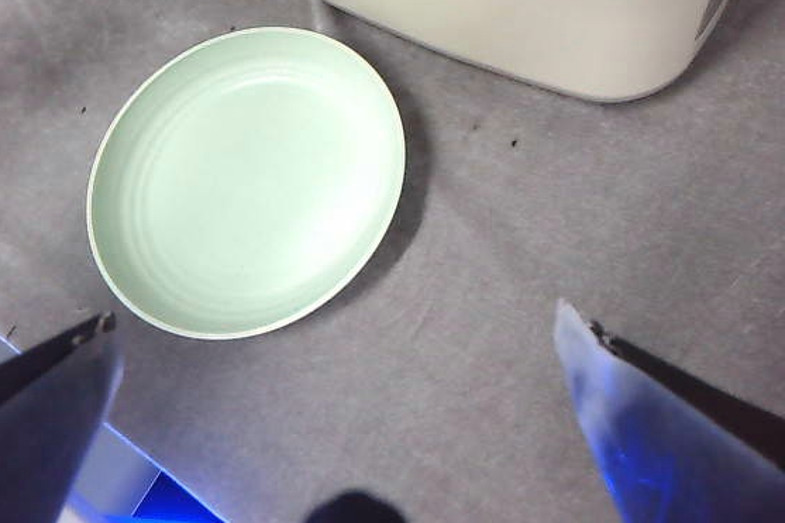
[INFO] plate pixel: [245, 181]
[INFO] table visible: True
